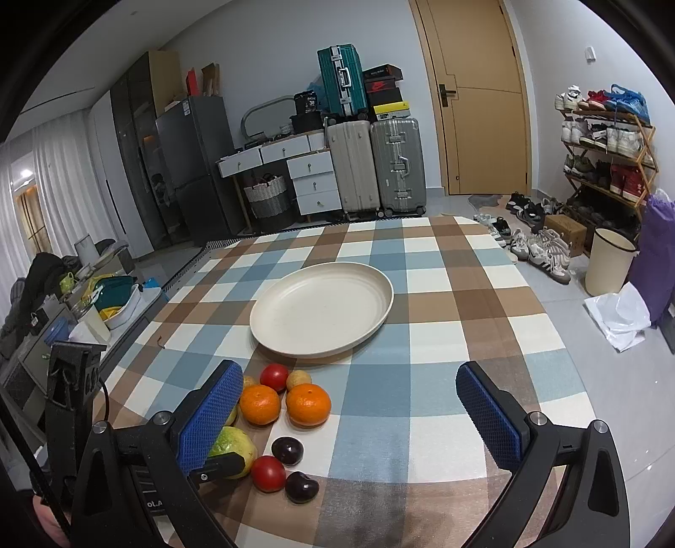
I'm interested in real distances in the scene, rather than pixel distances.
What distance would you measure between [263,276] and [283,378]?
287 millimetres

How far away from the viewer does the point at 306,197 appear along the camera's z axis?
6.373 ft

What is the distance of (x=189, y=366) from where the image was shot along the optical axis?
309 millimetres

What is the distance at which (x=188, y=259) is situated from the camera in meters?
2.096

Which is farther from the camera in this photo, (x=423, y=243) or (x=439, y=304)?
(x=423, y=243)

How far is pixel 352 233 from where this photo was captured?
58.9cm

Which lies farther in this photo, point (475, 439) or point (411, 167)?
point (411, 167)

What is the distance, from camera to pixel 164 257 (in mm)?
2392

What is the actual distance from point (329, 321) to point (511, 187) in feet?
8.346

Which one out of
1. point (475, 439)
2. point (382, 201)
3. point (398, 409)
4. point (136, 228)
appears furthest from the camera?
point (136, 228)

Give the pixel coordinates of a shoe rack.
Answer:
[608, 160]

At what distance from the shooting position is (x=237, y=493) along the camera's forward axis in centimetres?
16.3

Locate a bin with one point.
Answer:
[610, 266]

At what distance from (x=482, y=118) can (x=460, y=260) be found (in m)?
2.193

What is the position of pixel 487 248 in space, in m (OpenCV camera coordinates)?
(0.262, -0.083, 0.440)

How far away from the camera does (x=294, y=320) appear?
35.5 cm

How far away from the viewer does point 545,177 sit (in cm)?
170.9

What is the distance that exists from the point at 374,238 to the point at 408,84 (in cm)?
203.4

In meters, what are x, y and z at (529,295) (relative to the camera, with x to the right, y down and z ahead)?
(0.262, 0.005, 0.312)
